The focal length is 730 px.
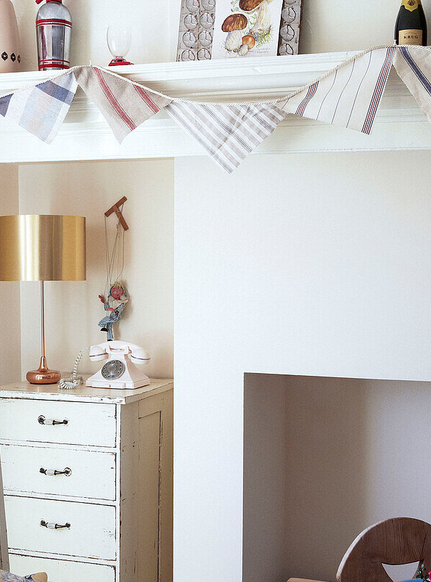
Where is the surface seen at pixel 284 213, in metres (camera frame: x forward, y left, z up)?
(2.16, -0.20, 0.23)

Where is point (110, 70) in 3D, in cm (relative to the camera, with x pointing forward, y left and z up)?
(208, 30, 62)

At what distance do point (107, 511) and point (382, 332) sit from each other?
1133 mm

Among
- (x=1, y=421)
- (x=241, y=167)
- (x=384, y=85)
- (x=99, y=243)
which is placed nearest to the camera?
(x=384, y=85)

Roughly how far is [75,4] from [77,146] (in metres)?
0.46

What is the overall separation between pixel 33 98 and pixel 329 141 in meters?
0.85

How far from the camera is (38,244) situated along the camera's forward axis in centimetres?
270

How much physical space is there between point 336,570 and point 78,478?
3.40ft

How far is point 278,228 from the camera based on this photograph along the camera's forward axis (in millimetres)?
2160

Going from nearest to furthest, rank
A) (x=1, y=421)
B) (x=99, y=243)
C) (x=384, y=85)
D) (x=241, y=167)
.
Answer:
1. (x=384, y=85)
2. (x=241, y=167)
3. (x=1, y=421)
4. (x=99, y=243)

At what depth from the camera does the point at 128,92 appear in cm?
203

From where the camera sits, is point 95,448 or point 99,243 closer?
point 95,448

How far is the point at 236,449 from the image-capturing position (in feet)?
7.32

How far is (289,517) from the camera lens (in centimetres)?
279

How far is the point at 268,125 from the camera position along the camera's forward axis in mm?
1932

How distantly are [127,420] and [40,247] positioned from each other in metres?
0.71

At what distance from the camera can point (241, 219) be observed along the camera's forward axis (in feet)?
7.20

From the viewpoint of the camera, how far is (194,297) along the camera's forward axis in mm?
2251

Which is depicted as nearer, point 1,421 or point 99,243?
point 1,421

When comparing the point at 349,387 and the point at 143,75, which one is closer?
the point at 143,75

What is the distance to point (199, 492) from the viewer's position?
2.27 meters

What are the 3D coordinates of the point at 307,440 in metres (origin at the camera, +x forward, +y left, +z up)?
(2.76, -0.35, -0.57)

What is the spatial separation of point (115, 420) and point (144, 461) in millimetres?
258
